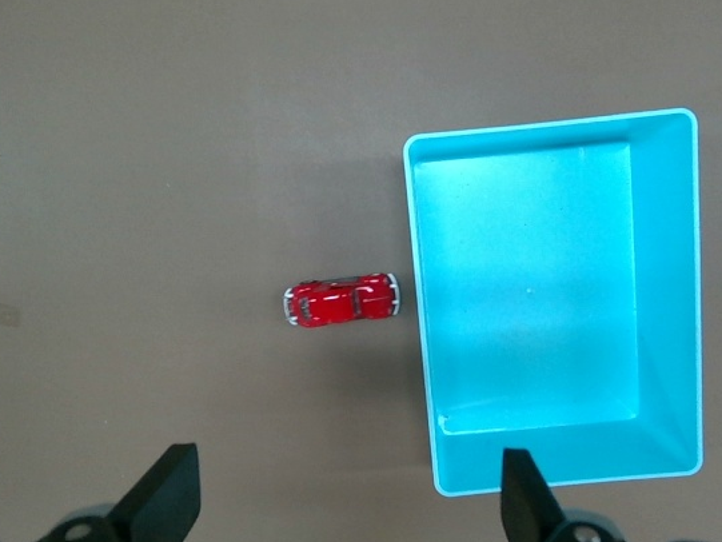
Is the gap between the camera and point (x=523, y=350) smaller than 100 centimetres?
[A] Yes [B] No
[A]
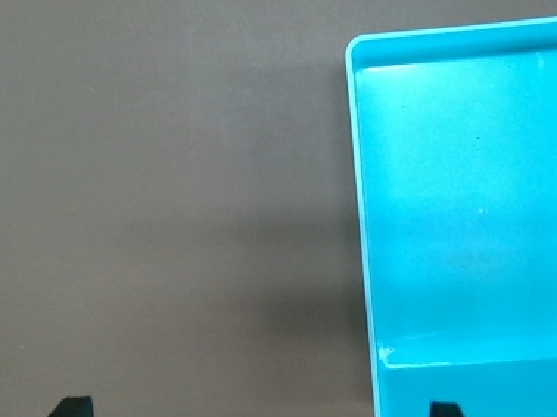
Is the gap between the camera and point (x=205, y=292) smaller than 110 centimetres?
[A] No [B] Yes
[B]
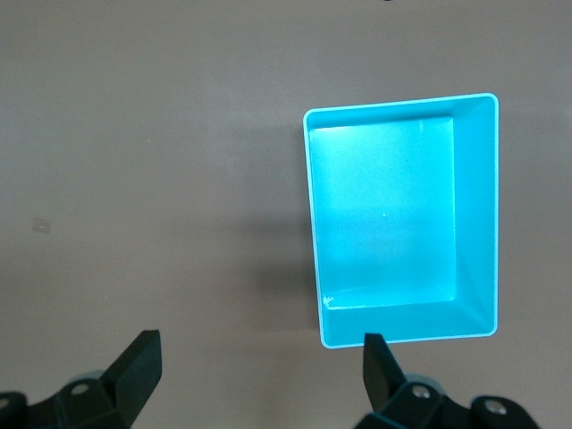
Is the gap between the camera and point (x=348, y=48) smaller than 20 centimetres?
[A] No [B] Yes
[A]
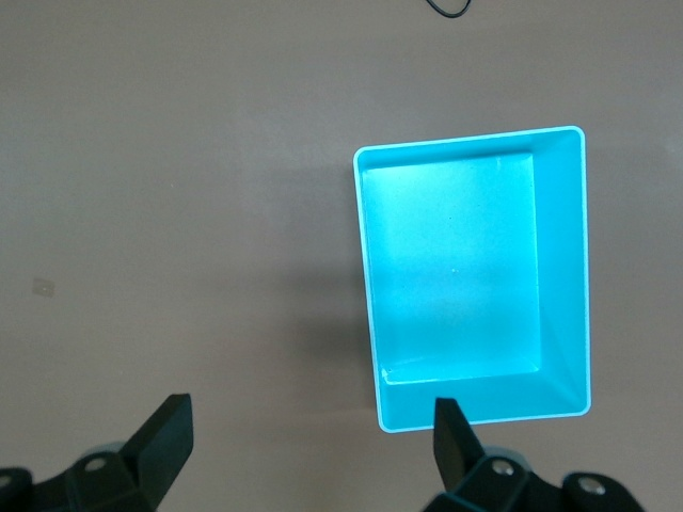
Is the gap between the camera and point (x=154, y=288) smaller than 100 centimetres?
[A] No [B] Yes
[B]
